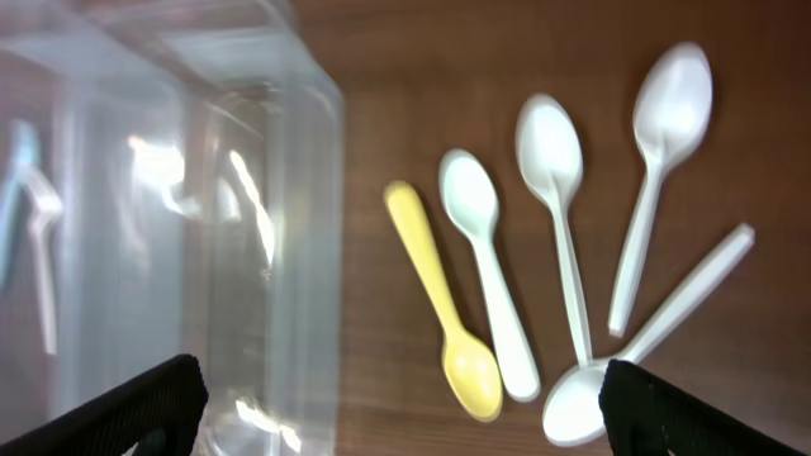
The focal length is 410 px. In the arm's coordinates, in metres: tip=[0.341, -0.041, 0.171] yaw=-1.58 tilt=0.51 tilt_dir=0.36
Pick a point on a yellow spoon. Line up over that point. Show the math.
Yellow spoon: at (442, 304)
Spot straight below the gripper: (456, 291)
Gap right in the picture: about -0.009 m
Gap up in the picture: about -0.009 m
Picture right, in the arm's axes = (cos(yaw), sin(yaw)) = (cos(-1.58), sin(-1.58)) = (-0.009, -1.000)
Picture up, in the arm's axes = (-sin(yaw), cos(yaw)) = (1.000, -0.009)
Move = gap right * picture right + gap up * picture up = -0.009 * (-0.009, -1.000) + (-0.009) * (1.000, -0.009) = (-0.009, 0.009) m
Target = tip + move = (0.341, -0.041) + (-0.009, 0.009) = (0.332, -0.032) m
Length of the move = sqrt((-0.009)^2 + 0.009^2) = 0.013 m
Lined up before the move (within 0.02 m)? 0.013 < 0.02, so yes
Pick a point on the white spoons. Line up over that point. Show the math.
White spoons: at (488, 274)
Spot straight below the gripper: (456, 291)
Gap right in the picture: about 0.021 m
Gap up in the picture: about 0.011 m
Picture right, in the arm's axes = (cos(yaw), sin(yaw)) = (cos(-1.58), sin(-1.58)) = (-0.009, -1.000)
Picture up, in the arm's axes = (-sin(yaw), cos(yaw)) = (1.000, -0.009)
Move = gap right * picture right + gap up * picture up = 0.021 * (-0.009, -1.000) + 0.011 * (1.000, -0.009) = (0.011, -0.021) m
Target = tip + move = (0.341, -0.041) + (0.011, -0.021) = (0.352, -0.062) m
Length of the move = sqrt(0.011^2 + (-0.021)^2) = 0.024 m
Lined up before the move (within 0.02 m)? 0.024 >= 0.02, so no
